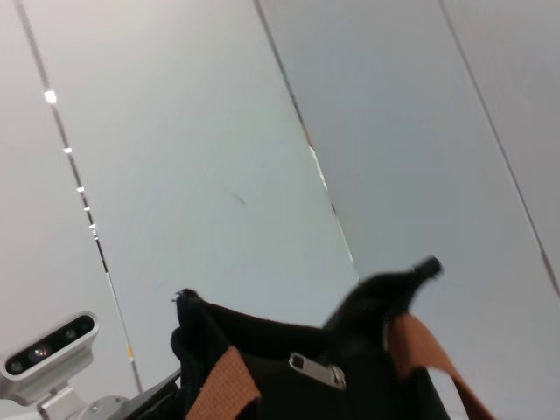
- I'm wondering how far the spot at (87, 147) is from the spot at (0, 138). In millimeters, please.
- Roughly 126 millimeters in a straight line.
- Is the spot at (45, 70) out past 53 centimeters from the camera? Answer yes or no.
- yes
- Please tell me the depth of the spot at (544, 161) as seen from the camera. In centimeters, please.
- Close to 60.3 centimeters.
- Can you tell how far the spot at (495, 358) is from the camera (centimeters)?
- Looks like 73.2 centimeters.
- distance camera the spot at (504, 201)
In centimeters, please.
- Somewhere near 66.4 centimeters.
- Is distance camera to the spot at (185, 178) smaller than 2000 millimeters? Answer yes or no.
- yes
